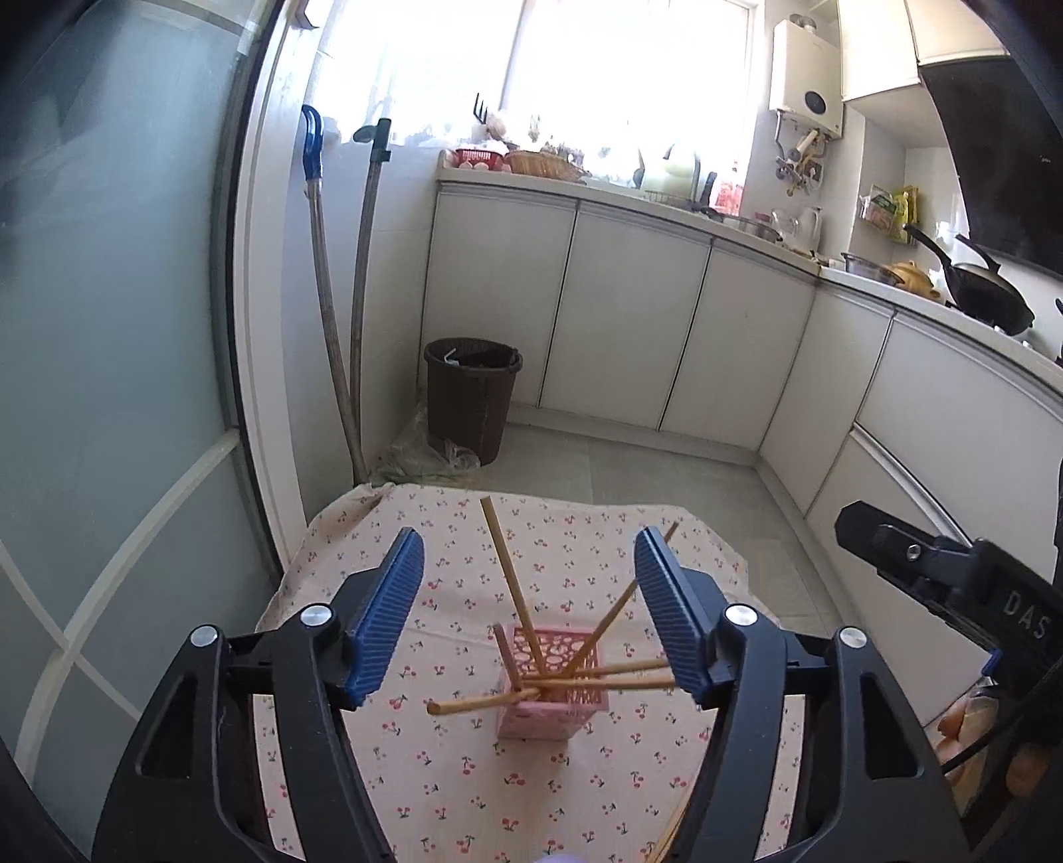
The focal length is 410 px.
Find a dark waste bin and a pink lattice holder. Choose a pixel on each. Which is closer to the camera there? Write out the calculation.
Dark waste bin: pixel (470, 372), depth ≈ 95.4 cm
Pink lattice holder: pixel (559, 714), depth ≈ 25.5 cm
Depths: 25.5 < 95.4
Closer to the camera: pink lattice holder
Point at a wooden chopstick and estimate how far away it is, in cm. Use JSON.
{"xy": [533, 648], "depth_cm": 29.5}
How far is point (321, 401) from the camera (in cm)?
66.0
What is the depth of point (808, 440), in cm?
103.3
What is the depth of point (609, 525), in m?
0.58
